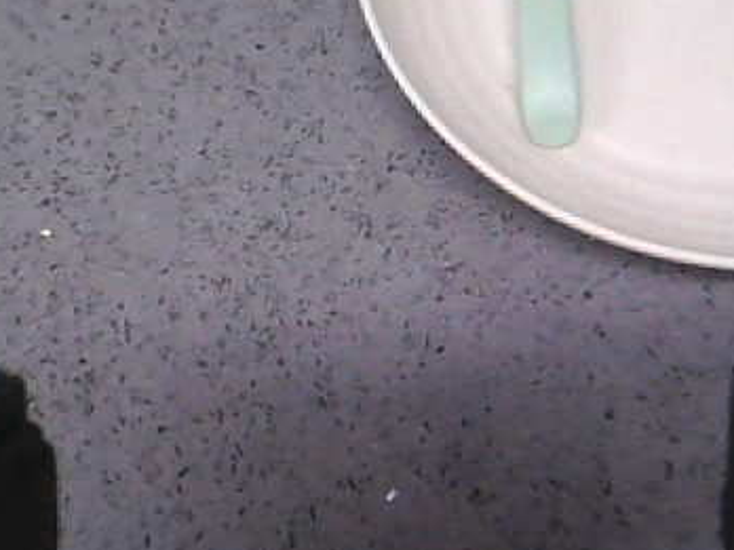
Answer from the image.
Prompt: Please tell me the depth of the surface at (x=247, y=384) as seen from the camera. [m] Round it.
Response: about 0.29 meters

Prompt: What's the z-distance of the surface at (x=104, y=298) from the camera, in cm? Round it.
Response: about 30 centimeters

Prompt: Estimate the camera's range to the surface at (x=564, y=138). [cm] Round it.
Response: about 29 centimeters

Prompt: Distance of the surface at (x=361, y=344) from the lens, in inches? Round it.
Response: about 11 inches

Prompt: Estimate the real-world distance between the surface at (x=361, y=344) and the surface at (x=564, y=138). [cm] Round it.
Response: about 8 centimeters

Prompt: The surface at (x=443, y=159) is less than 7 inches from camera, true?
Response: no

